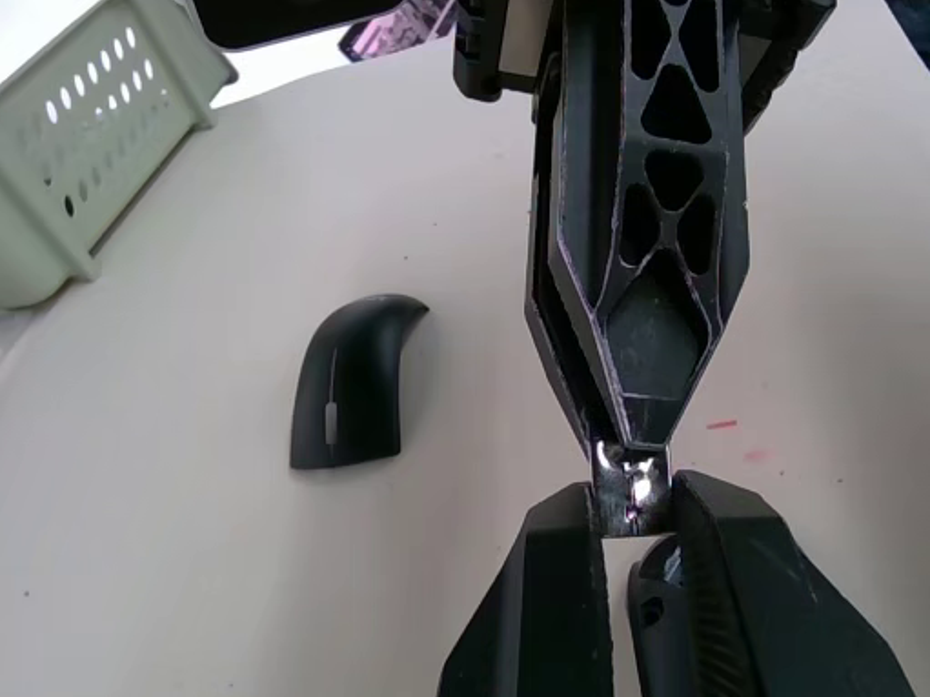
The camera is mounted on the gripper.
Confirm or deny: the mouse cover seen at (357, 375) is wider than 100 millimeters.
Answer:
No
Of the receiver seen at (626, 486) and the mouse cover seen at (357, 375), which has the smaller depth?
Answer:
The receiver, by the look of it.
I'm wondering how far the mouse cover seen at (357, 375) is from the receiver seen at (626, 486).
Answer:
About 10.3 inches apart.
